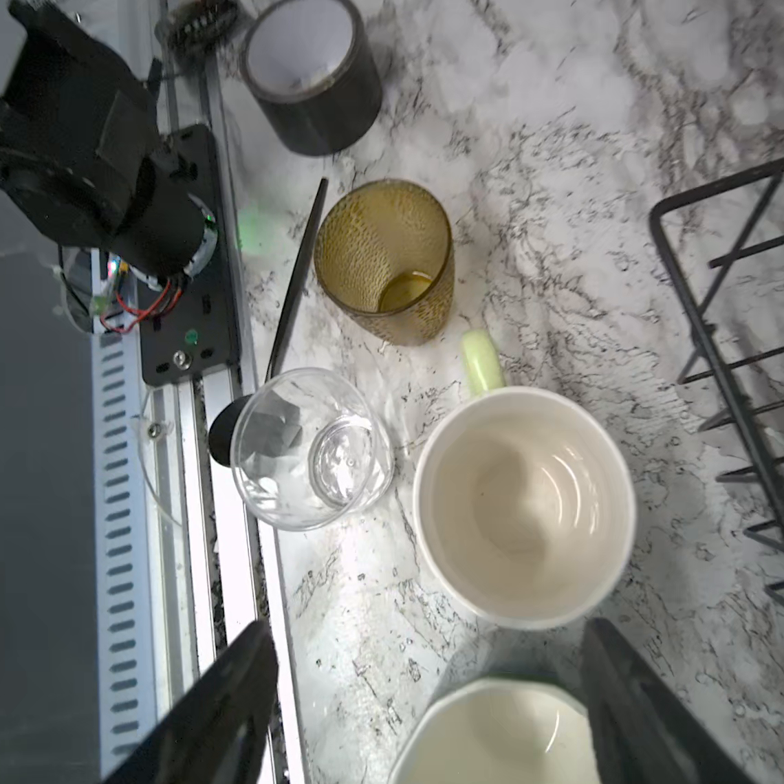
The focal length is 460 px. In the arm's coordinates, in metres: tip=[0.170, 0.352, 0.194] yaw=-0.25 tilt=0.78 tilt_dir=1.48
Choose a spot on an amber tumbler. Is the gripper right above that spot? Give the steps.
Amber tumbler: at (385, 260)
Going straight down, the gripper lands at: (461, 606)
Gap right in the image: about -0.054 m
Gap up in the image: about 0.184 m
Image right, in the arm's axes = (cos(yaw), sin(yaw)) = (cos(-0.25), sin(-0.25)) = (0.969, -0.247)
Image up, in the arm's axes = (-sin(yaw), cos(yaw)) = (0.247, 0.969)
Move = gap right * image right + gap up * image up = -0.054 * (0.969, -0.247) + 0.184 * (0.247, 0.969) = (-0.007, 0.192) m
Target = tip + move = (0.170, 0.352) + (-0.007, 0.192) = (0.163, 0.544) m
Distance to move = sqrt((-0.007)^2 + 0.192^2) = 0.192 m
Lined up (within 0.02 m)? 0.192 >= 0.02, so no
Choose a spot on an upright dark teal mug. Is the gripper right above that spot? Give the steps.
Upright dark teal mug: at (500, 753)
Going straight down, the gripper lands at: (461, 606)
Gap right in the image: about 0.011 m
Gap up in the image: about -0.076 m
Image right, in the arm's axes = (cos(yaw), sin(yaw)) = (cos(-0.25), sin(-0.25)) = (0.969, -0.247)
Image up, in the arm's axes = (-sin(yaw), cos(yaw)) = (0.247, 0.969)
Move = gap right * image right + gap up * image up = 0.011 * (0.969, -0.247) + (-0.076) * (0.247, 0.969) = (-0.008, -0.076) m
Target = tip + move = (0.170, 0.352) + (-0.008, -0.076) = (0.162, 0.276) m
Distance to move = sqrt((-0.008)^2 + (-0.076)^2) = 0.076 m
Lined up (within 0.02 m)? 0.076 >= 0.02, so no
